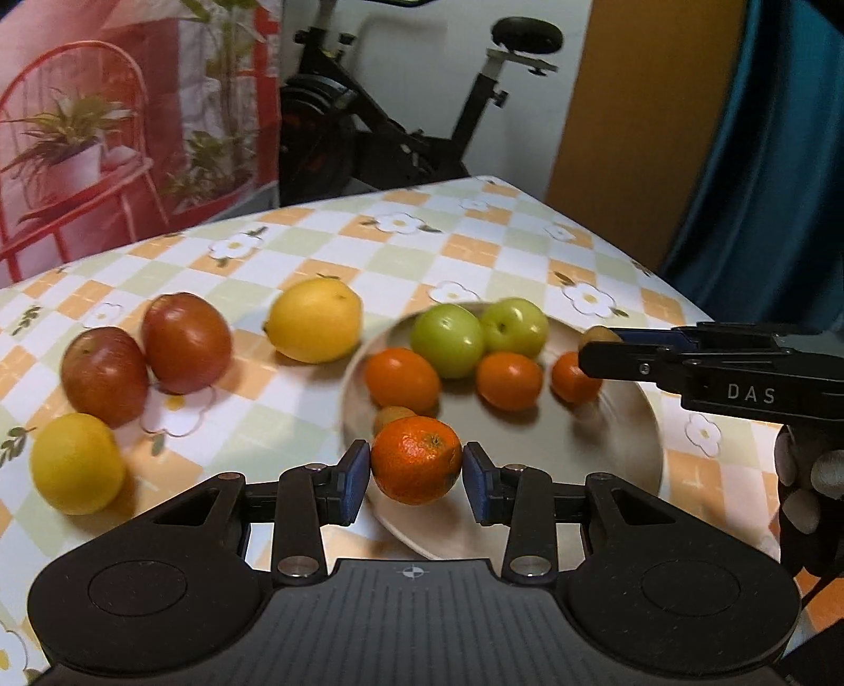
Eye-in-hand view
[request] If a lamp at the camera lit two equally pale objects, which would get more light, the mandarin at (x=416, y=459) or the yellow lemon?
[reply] The mandarin
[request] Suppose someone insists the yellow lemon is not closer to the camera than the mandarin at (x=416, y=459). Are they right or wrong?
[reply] Right
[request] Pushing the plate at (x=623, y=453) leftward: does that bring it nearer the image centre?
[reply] Yes
